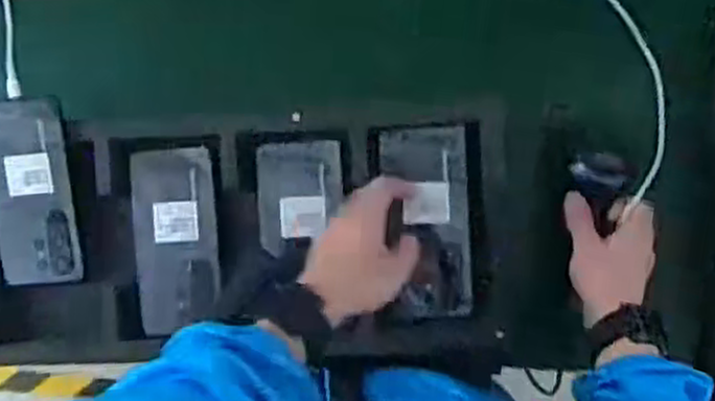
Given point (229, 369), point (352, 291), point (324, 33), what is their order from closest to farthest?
point (229, 369)
point (352, 291)
point (324, 33)

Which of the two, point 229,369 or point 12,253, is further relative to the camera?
point 12,253

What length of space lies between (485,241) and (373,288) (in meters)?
0.17

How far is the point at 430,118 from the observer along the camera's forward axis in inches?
28.65

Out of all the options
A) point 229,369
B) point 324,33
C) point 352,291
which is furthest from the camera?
point 324,33

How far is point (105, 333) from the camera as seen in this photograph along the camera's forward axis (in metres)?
0.74

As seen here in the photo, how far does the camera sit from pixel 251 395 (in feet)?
1.75

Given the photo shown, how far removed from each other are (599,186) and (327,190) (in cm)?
23.6

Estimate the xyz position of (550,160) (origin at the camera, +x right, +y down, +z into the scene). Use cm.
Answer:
(16.8, -3.5, 73.2)

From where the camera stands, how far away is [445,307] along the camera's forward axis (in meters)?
0.73

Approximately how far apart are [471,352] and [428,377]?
0.05m

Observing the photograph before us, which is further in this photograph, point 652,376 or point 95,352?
point 95,352

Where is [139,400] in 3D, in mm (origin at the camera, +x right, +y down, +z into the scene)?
(-136, 125, 513)

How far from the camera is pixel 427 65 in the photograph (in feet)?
2.37

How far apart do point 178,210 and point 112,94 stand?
11.8 cm

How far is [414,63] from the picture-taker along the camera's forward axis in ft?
2.37

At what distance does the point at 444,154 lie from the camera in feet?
2.40

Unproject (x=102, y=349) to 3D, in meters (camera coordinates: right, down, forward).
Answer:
(-0.230, 0.134, 0.741)

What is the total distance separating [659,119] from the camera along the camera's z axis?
2.395 ft

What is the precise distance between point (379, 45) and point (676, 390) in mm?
360

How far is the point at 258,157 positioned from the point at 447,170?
0.17 meters

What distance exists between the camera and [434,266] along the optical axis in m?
0.73

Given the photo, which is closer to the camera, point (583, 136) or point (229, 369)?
point (229, 369)
